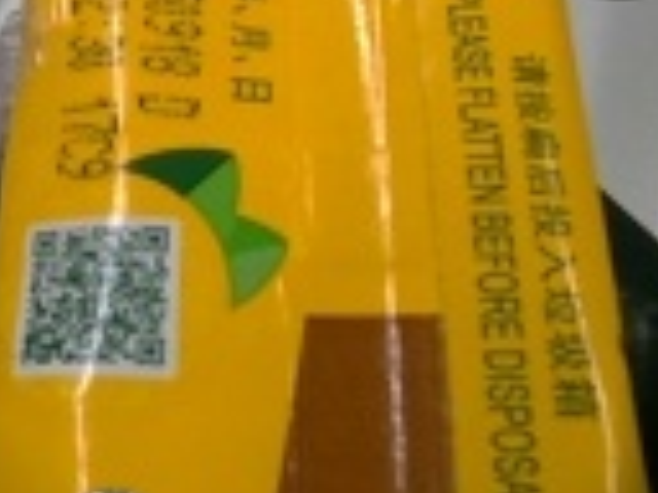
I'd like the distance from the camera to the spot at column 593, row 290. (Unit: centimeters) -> 7.8
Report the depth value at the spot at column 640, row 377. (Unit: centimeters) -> 8.0
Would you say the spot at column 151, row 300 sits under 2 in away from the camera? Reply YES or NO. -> NO
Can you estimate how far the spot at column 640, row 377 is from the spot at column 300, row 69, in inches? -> 1.2
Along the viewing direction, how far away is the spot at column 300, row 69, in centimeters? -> 7.9
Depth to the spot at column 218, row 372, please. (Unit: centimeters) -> 7.3
